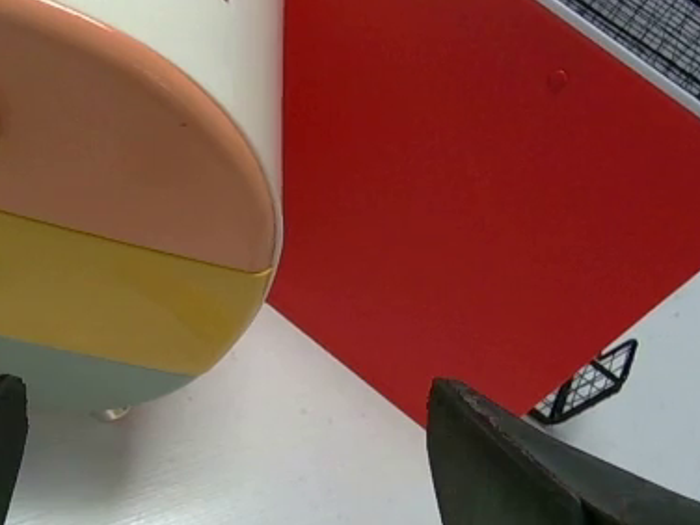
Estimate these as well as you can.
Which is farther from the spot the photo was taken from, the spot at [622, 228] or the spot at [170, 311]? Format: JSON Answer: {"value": "spot at [622, 228]"}
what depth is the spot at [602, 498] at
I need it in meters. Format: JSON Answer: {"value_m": 0.087}
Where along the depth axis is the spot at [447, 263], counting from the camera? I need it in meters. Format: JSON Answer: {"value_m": 0.421}
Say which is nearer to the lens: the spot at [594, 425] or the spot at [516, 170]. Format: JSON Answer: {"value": "spot at [516, 170]"}
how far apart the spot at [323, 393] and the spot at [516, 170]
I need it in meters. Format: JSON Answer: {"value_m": 0.180}
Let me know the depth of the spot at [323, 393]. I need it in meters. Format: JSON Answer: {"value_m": 0.461}
